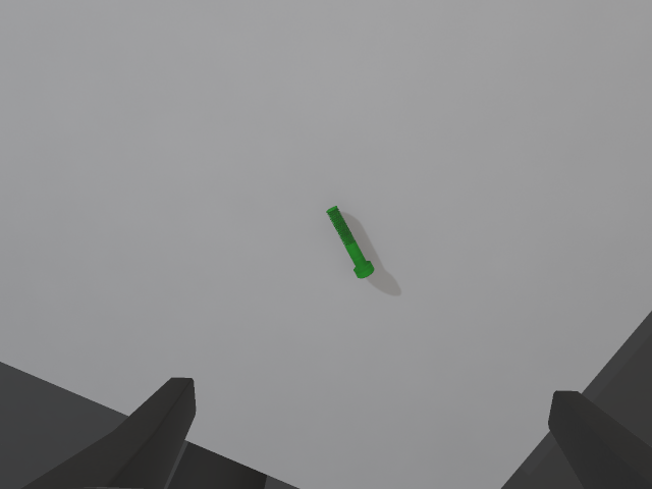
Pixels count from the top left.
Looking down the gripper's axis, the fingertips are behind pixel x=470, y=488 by 4 inches.
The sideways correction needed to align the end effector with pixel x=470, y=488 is 3 inches to the right.
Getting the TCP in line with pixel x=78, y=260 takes 6 inches to the left and 0 inches up.
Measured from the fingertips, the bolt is 4 inches away.
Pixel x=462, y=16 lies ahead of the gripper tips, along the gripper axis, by 4 inches.
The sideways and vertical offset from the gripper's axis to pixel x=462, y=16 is 2 inches to the right and 4 inches up.
